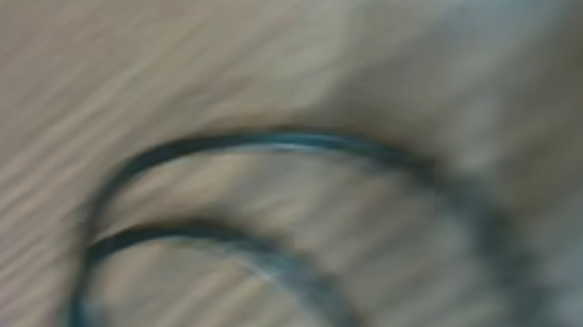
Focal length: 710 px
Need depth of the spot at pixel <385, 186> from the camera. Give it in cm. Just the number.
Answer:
16.4
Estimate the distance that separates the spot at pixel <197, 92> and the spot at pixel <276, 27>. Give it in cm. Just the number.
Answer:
2.9
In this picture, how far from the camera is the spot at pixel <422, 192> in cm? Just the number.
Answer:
16.0
